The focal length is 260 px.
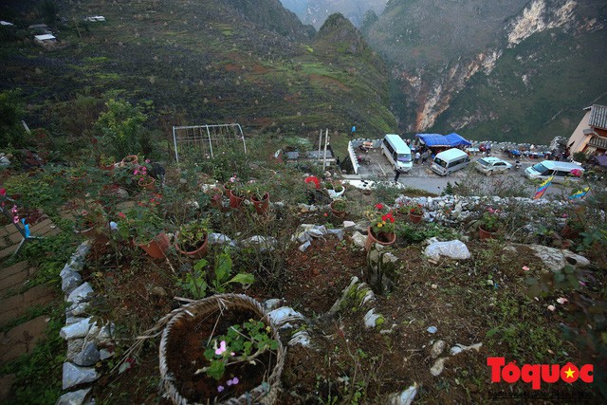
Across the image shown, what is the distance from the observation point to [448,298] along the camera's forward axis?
2.50 meters

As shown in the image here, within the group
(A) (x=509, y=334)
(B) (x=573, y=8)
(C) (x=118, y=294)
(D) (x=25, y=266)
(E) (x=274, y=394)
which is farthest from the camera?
(B) (x=573, y=8)

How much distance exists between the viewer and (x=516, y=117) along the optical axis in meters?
44.5

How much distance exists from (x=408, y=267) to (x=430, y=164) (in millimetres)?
17512

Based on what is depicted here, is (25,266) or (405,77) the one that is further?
(405,77)

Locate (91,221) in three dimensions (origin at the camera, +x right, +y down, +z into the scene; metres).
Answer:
(-2.62, 0.23, 3.24)

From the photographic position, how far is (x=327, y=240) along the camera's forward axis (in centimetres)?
397

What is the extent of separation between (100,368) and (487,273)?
3.79 m

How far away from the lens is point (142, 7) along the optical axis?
37.7 meters

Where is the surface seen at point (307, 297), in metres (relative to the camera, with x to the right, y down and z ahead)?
(0.05, 1.08, 2.99)

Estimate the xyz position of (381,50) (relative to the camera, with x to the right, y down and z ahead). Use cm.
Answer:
(2076, -4026, 6938)

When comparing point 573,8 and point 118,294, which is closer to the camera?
point 118,294

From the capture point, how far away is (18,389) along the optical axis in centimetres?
218

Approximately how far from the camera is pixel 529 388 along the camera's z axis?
5.68 feet

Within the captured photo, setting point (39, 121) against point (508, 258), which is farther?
point (39, 121)

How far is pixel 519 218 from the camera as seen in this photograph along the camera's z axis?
16.8ft

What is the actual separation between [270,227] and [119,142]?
603 cm

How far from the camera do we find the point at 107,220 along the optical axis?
3266 millimetres

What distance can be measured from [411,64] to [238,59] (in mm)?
46057

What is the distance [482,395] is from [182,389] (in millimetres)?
1952

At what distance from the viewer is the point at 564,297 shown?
2.38 m

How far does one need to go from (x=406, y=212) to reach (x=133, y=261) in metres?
5.41

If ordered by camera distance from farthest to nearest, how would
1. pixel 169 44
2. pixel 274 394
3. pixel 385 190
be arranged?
pixel 169 44, pixel 385 190, pixel 274 394
